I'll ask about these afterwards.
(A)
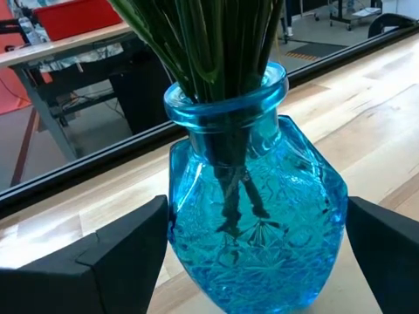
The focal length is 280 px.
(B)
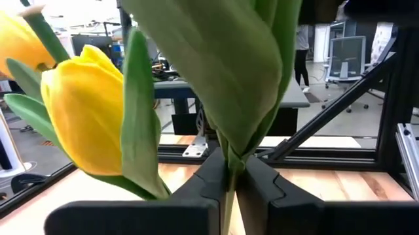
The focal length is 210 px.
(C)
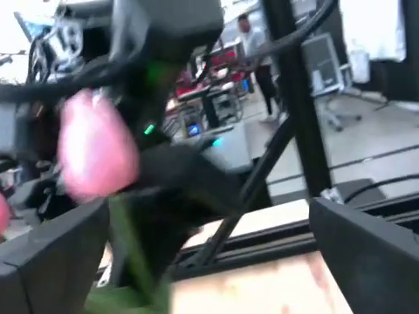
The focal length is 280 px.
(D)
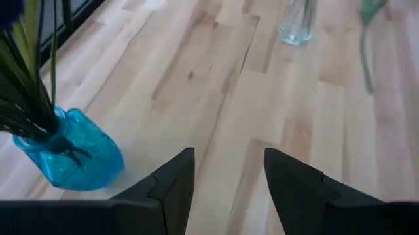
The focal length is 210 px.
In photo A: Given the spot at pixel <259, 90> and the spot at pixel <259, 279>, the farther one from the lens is the spot at pixel <259, 279>.
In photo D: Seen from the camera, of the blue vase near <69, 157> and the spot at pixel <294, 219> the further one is the blue vase near <69, 157>.
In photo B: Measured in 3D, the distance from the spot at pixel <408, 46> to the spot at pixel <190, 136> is 0.547 m.
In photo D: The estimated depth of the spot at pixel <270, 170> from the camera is 0.097 m.
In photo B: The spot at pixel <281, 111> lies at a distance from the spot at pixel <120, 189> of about 0.575 m.
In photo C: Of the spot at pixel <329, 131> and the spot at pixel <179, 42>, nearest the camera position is the spot at pixel <179, 42>.
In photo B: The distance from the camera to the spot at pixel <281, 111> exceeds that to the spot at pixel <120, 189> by 0.315 m.
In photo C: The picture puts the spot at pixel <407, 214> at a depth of 0.486 m.
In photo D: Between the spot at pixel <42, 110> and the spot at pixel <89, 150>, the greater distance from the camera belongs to the spot at pixel <89, 150>.
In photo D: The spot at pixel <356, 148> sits 0.304 m from the camera.
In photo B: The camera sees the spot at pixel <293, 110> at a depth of 0.759 m.
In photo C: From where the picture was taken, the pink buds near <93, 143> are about 0.133 m away.
